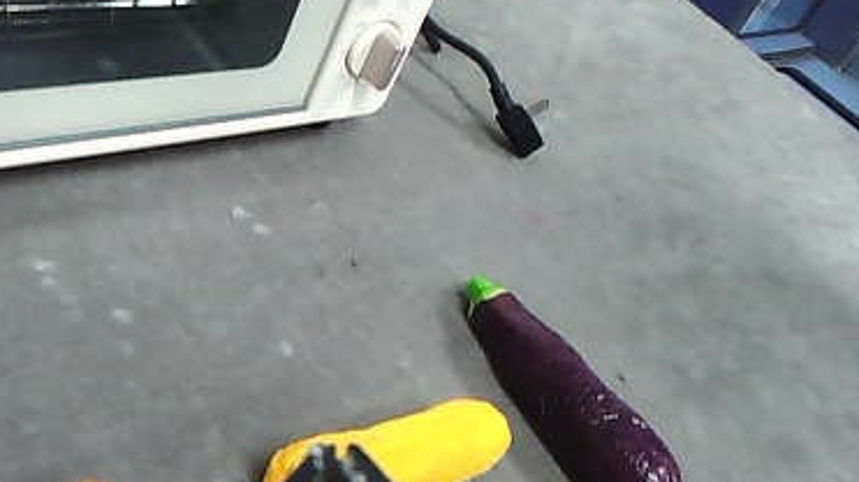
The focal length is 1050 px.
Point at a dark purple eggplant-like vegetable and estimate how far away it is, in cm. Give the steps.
Pixel: (600, 441)
Edges: (536, 431), (597, 377)
Size in the image = sqrt((597 - 536)^2 + (431 - 377)^2) = 81 px
Actual size ≈ 4.1 cm
Distance from the camera = focal length * actual size / size in the image = 1050 * 4.1 / 81 = 53.1 cm
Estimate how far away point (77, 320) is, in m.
0.488
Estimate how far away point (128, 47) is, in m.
0.504
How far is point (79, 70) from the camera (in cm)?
49.5
